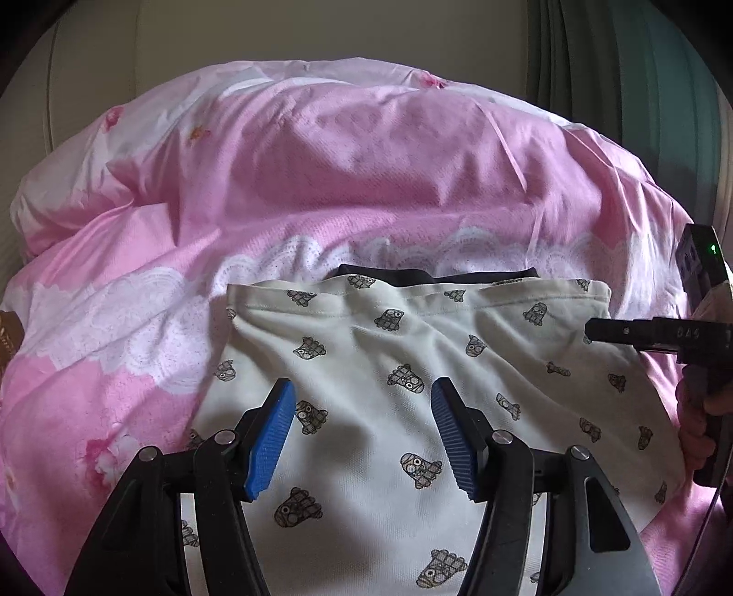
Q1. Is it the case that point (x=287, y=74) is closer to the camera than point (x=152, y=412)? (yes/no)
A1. No.

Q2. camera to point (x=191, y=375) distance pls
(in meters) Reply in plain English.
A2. The picture puts point (x=191, y=375) at a depth of 0.171 metres.

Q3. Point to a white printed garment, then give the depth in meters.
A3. (x=390, y=367), 0.165 metres

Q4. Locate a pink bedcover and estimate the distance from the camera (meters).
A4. (x=321, y=161), 0.252 metres

